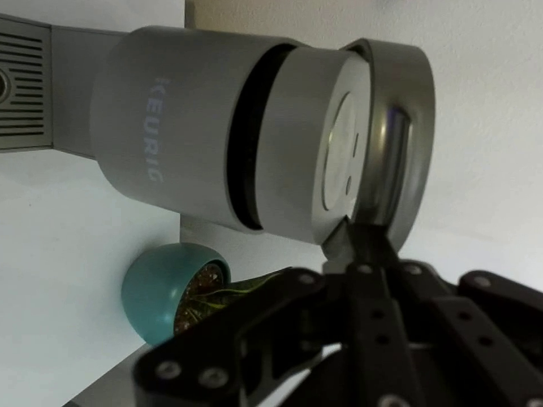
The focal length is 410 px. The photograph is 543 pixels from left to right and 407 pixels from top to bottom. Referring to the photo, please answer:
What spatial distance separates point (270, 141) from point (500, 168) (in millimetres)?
580

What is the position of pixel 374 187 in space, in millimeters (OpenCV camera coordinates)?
(43, -7, 172)

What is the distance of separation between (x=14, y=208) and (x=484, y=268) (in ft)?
2.240

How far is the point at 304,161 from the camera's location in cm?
19.6

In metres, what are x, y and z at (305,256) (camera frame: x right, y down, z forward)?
(0.069, 0.108, 0.833)

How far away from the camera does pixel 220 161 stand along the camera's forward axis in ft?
0.682

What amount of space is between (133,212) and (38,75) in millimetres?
224

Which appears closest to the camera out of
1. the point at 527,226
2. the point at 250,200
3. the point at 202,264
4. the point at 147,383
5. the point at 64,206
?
the point at 147,383

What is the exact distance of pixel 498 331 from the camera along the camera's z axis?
3.54 inches

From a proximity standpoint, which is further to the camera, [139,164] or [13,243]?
[13,243]

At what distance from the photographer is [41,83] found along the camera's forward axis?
1.304ft

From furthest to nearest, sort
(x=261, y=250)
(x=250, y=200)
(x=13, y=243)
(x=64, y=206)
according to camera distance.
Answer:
(x=261, y=250) → (x=64, y=206) → (x=13, y=243) → (x=250, y=200)

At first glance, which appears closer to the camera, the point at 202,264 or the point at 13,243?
the point at 13,243

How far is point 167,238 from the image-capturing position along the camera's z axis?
0.650 meters

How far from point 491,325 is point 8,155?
44.0 centimetres

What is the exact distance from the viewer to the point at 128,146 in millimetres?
236

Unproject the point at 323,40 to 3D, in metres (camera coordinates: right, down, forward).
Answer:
(0.092, -0.289, 0.735)

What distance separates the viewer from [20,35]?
14.70 inches

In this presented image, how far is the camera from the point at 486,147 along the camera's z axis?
651 millimetres

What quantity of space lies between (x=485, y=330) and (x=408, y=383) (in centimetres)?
2.9

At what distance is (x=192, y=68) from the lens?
22.0 centimetres

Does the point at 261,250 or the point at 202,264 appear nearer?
the point at 202,264

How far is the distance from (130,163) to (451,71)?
58.1 cm
